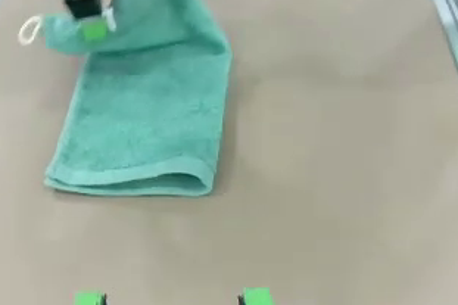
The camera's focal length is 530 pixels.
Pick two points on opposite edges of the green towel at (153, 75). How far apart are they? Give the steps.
Actual size ≈ 16.6 cm
Endpoints: (80, 75), (227, 75)
Size in pixels = 227 - 80 = 147 px
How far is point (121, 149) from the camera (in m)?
0.525
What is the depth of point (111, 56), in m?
0.599
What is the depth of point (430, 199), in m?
0.444
